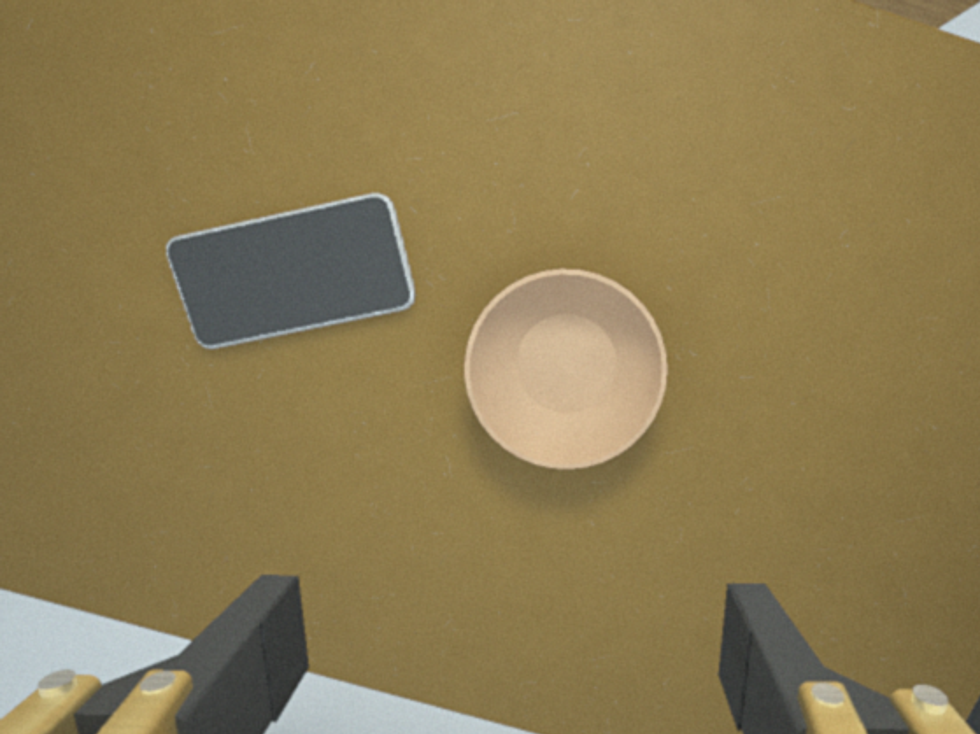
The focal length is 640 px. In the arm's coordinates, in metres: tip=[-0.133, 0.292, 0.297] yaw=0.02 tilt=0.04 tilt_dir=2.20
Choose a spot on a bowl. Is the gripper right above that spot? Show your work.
Bowl: pixel (565, 368)
Spot straight below the gripper: (558, 371)
Offset right in the image ≈ 0.004 m
Offset up in the image ≈ 0.002 m
Image right, in the arm's axes = (cos(yaw), sin(yaw)) = (cos(0.02), sin(0.02)) = (1.000, 0.020)
Image up, in the arm's axes = (-sin(yaw), cos(yaw)) = (-0.020, 1.000)
Move = offset right × image right + offset up × image up = 0.004 × (1.000, 0.020) + 0.002 × (-0.020, 1.000) = (0.004, 0.002) m
New position = tip + move = (-0.133, 0.292) + (0.004, 0.002) = (-0.129, 0.294) m
Distance to move = √(0.004² + 0.002²) = 0.004 m
Lined up (within 0.02 m)? 0.004 < 0.02, so yes
